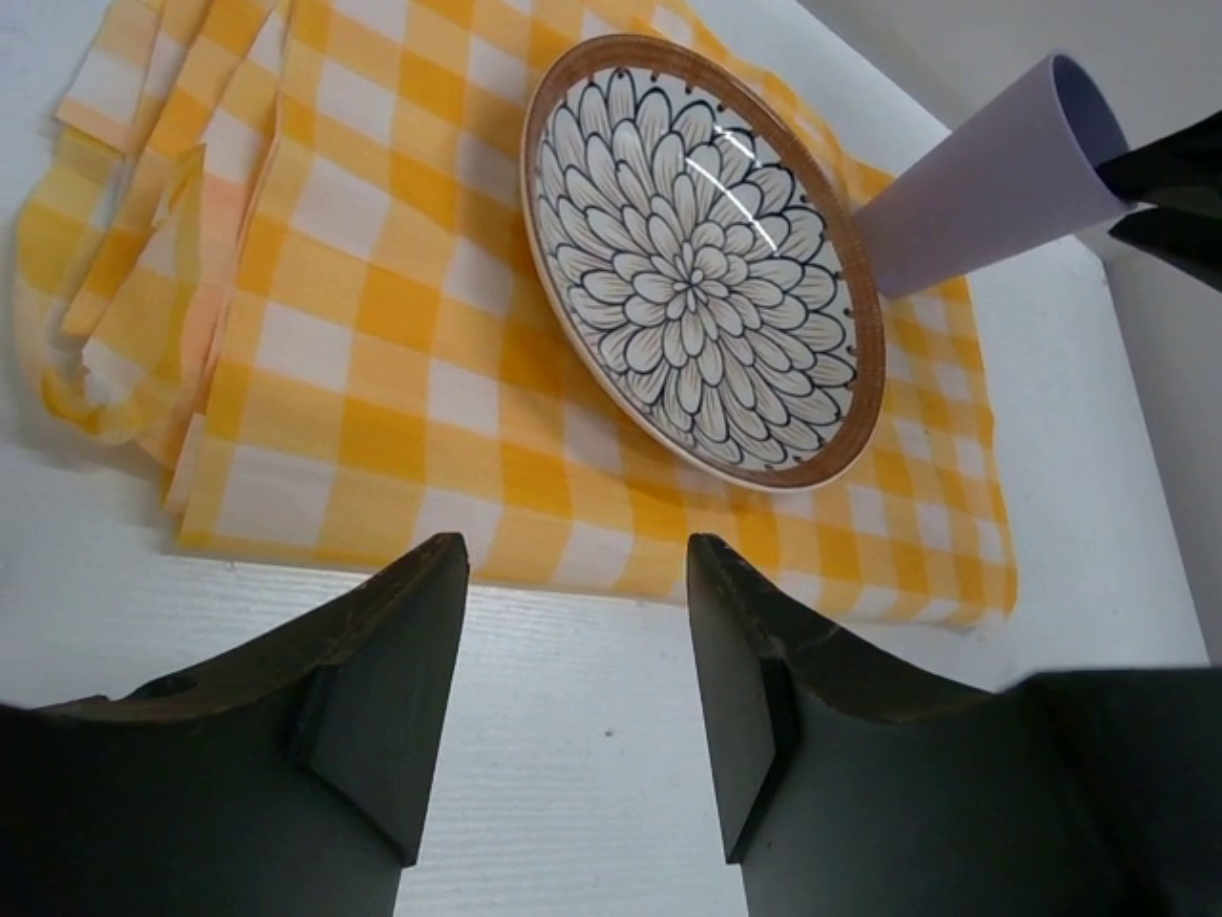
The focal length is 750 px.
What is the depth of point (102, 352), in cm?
18.5
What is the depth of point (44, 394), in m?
0.18
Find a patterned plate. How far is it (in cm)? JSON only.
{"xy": [701, 262], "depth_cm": 34.4}
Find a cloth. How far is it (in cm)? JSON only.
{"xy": [388, 390], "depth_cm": 23.2}
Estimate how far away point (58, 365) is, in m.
0.19
